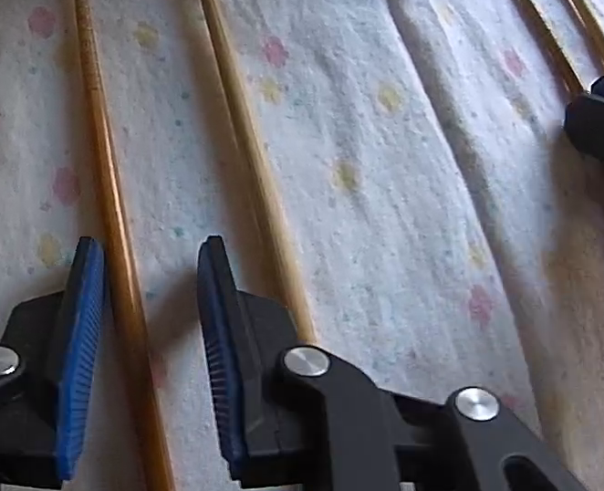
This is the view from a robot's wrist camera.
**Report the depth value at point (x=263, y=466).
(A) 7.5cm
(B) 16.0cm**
A

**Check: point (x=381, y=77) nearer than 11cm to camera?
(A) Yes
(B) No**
B

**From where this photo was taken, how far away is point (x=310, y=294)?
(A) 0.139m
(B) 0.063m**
A

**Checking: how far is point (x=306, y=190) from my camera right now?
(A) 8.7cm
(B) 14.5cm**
B

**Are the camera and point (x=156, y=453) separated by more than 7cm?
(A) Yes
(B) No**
A

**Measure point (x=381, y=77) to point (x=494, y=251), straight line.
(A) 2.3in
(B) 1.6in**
A

